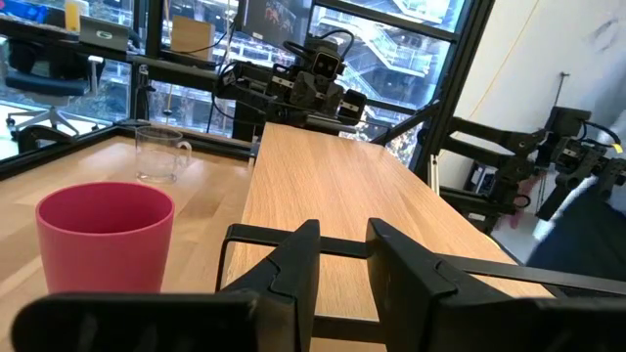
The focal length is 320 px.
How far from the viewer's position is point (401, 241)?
0.088 meters

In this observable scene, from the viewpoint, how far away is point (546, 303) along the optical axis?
0.036 metres

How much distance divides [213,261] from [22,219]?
0.234 metres

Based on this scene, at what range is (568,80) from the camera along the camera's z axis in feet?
9.042

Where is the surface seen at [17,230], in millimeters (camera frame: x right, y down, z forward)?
(-343, 59, 359)

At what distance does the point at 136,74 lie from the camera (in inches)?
44.67

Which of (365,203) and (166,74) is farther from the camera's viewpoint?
(166,74)

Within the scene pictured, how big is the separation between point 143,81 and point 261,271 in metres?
1.274

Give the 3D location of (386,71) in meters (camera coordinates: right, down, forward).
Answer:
(0.604, -0.913, 2.693)

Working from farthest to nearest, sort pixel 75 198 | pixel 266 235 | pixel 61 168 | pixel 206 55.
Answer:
pixel 206 55 > pixel 61 168 > pixel 75 198 > pixel 266 235

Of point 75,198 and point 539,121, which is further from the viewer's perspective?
point 539,121

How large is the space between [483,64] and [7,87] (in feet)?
13.703

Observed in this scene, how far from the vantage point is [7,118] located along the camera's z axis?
9.488 feet

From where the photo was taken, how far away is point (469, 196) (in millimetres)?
812

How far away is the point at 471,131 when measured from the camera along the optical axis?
2.468 feet

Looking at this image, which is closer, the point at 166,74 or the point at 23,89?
the point at 166,74

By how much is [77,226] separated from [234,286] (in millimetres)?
228

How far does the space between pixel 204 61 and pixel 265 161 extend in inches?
40.04

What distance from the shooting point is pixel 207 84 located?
1080 millimetres

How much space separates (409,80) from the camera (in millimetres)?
2741

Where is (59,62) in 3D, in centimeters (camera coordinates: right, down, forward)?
(-219.4, -99.8, 267.5)

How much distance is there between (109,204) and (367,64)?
266.9 cm

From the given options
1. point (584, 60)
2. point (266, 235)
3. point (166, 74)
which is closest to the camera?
point (266, 235)
